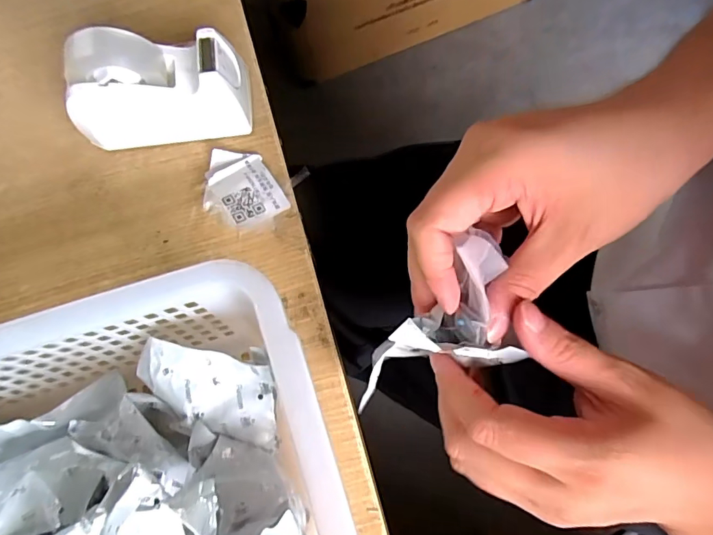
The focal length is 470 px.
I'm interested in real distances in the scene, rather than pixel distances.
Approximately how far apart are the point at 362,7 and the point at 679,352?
3.507 ft

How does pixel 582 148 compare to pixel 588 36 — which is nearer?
pixel 582 148

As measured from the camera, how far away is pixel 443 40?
54.42 inches

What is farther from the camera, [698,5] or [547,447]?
[698,5]

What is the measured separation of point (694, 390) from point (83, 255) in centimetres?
42.0

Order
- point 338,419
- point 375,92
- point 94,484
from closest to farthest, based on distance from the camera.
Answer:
point 94,484, point 338,419, point 375,92

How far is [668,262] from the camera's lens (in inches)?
12.60

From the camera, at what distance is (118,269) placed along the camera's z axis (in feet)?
1.056

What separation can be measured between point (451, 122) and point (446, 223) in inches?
43.90

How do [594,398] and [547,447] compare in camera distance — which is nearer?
[547,447]

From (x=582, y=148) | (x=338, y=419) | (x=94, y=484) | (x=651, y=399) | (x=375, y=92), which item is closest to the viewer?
(x=582, y=148)

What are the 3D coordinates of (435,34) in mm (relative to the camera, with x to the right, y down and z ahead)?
(231, -682, 1364)

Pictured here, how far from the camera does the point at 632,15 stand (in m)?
1.391

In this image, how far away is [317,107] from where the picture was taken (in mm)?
1152

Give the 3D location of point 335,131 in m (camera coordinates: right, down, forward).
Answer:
(-0.051, -0.331, 1.134)

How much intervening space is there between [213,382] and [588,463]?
7.29 inches

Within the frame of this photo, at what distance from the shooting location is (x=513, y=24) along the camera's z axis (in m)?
1.420

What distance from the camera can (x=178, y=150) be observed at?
0.338 metres

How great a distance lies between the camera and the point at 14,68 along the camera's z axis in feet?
1.168

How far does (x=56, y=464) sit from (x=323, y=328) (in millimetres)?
170

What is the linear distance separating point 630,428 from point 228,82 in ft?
0.964

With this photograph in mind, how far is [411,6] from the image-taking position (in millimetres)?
1210

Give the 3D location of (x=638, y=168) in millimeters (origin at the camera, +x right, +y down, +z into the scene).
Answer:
(124, -43, 205)
